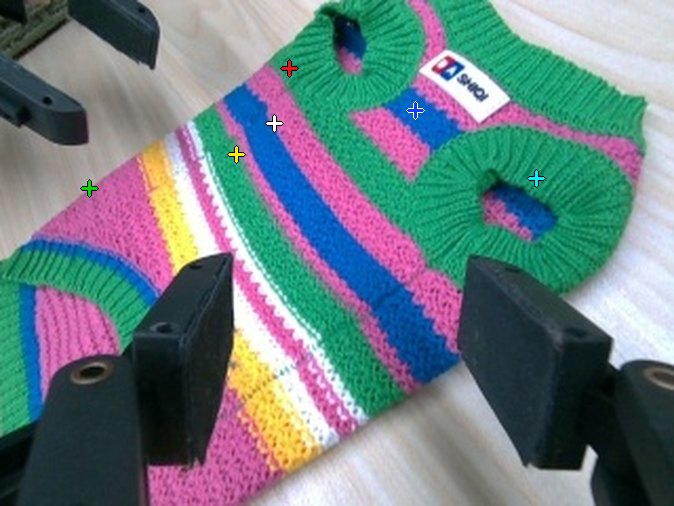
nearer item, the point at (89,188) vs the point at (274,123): point at (274,123)
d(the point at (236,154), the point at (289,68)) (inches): 1.8
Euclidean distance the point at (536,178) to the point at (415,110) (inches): 2.2
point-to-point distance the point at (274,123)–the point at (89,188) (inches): 4.4
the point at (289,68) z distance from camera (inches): 8.1
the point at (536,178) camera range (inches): 6.1
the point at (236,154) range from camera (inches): 7.8
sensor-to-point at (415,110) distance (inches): 7.2
